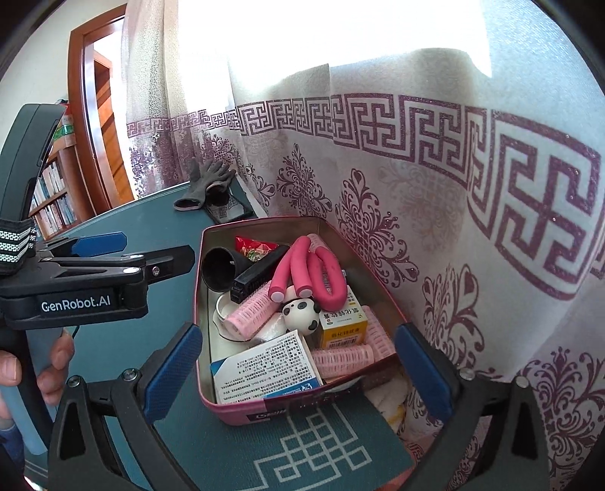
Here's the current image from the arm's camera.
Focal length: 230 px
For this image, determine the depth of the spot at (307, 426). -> ~15.7 centimetres
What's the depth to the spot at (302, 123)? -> ~26.7 centimetres
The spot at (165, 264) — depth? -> ~11.6 centimetres
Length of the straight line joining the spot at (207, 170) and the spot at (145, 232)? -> ~24.8 centimetres
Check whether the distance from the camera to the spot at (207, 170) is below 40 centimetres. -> No
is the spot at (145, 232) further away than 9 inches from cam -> Yes
